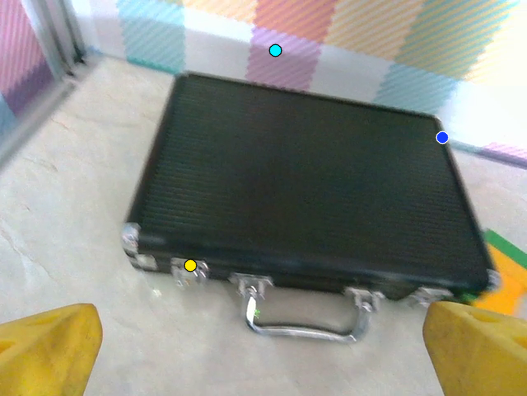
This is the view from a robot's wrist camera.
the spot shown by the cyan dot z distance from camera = 403 millimeters
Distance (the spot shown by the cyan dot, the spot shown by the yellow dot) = 295 millimeters
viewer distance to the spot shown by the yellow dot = 238 millimeters
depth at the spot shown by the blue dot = 338 millimeters
